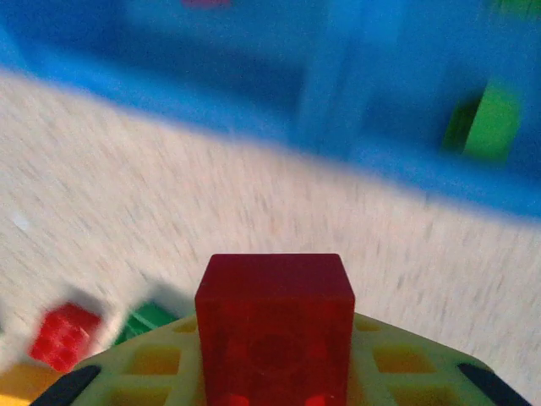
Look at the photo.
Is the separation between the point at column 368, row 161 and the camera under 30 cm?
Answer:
yes
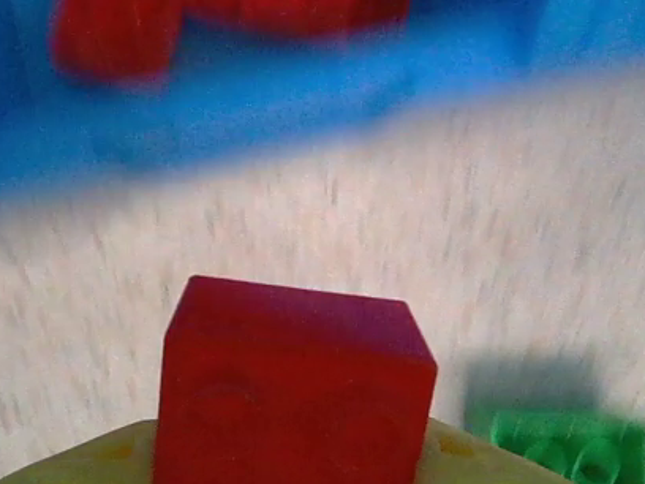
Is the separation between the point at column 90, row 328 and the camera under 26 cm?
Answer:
yes
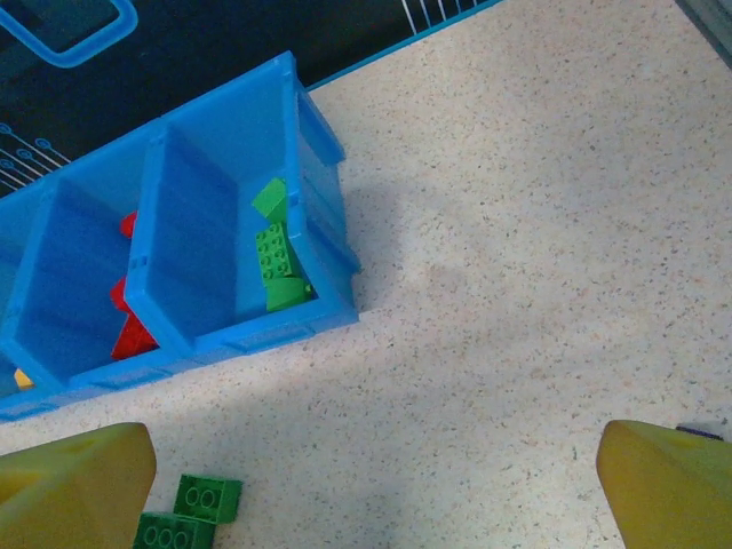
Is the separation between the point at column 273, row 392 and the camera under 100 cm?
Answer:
yes
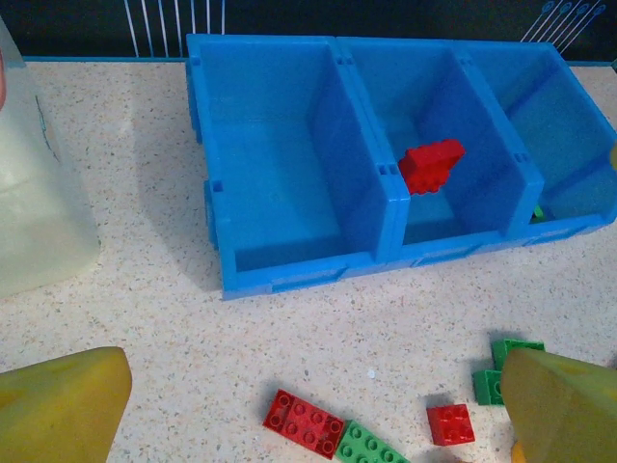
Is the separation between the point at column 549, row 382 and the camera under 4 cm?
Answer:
no
